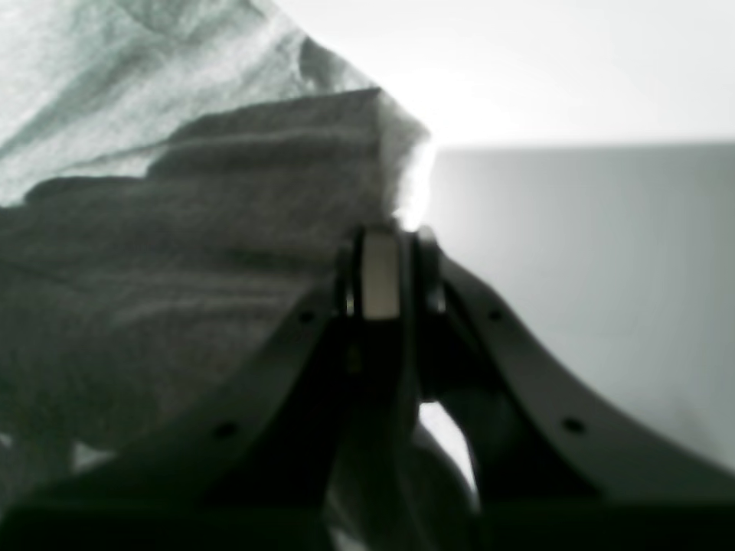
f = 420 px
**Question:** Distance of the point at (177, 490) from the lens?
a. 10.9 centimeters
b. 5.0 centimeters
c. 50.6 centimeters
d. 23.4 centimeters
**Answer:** b

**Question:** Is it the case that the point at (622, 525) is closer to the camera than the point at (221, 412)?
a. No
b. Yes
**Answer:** b

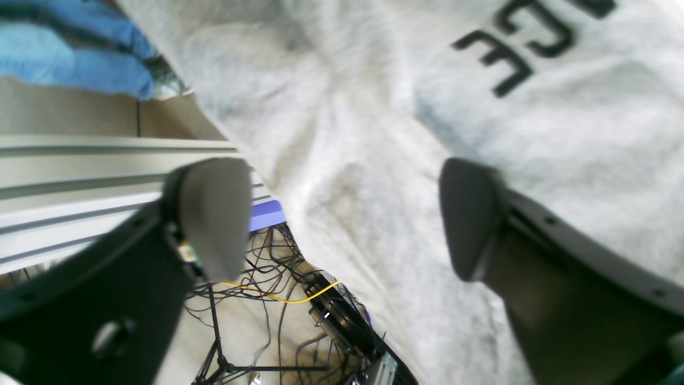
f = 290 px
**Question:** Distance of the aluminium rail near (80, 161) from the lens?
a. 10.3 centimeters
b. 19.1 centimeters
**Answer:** b

